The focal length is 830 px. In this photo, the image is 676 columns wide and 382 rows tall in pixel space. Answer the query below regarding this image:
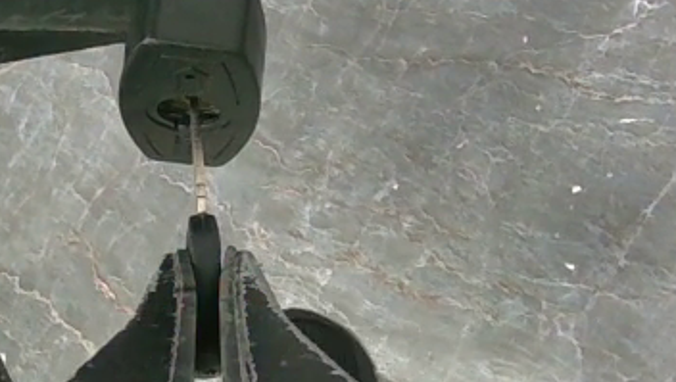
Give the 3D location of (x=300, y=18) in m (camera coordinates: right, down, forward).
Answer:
(-0.018, -0.077, 0.368)

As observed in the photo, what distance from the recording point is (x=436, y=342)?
0.924 feet

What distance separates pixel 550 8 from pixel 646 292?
11.0 cm

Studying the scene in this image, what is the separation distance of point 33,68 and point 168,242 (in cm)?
17.1

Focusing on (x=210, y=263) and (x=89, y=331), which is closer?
(x=210, y=263)

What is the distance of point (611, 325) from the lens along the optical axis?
0.259 metres

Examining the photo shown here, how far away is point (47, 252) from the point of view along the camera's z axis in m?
0.391

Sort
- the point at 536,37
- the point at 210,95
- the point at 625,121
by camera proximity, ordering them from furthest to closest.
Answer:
1. the point at 536,37
2. the point at 625,121
3. the point at 210,95

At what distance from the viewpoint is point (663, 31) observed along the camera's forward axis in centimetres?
28.7

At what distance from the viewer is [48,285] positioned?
1.249 ft

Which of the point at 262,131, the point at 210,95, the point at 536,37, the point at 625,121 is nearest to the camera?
the point at 210,95

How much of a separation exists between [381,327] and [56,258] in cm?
17.6

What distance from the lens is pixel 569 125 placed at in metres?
0.290

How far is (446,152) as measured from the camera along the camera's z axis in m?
0.308

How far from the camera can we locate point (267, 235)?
0.332 m

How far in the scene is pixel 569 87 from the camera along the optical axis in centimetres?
29.6

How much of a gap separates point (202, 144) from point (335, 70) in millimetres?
175

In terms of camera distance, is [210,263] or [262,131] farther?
[262,131]

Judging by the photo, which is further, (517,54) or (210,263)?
(517,54)

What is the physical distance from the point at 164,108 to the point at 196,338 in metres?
0.078

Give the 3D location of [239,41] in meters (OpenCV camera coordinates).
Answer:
(-0.019, -0.028, 0.153)

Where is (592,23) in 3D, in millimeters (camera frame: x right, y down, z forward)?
(87, -58, 301)

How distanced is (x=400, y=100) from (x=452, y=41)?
0.098ft
